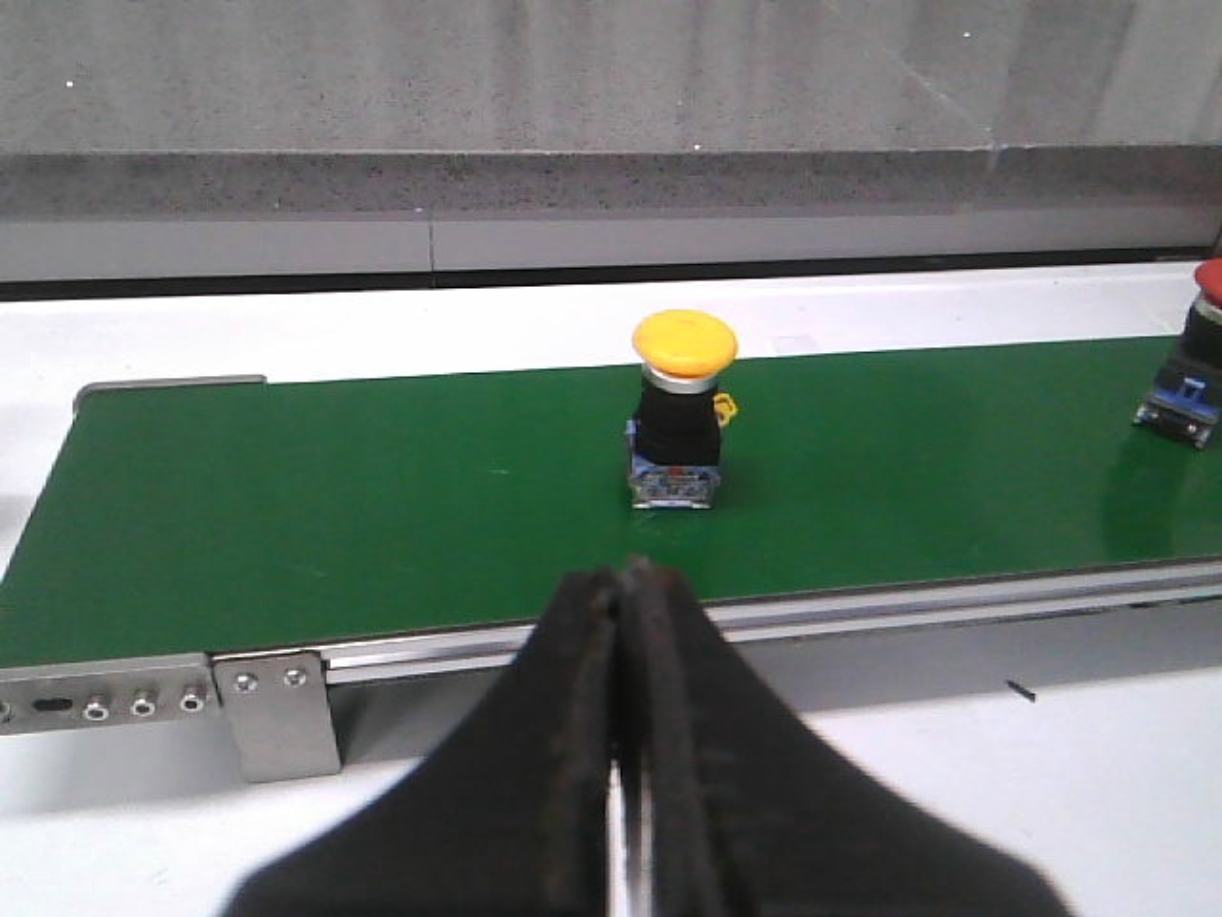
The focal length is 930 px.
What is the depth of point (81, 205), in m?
0.551
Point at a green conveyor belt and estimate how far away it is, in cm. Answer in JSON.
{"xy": [231, 516], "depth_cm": 35.3}
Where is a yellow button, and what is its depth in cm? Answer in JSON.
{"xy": [680, 342], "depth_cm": 33.7}
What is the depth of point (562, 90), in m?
0.657
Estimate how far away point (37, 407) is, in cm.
50.1
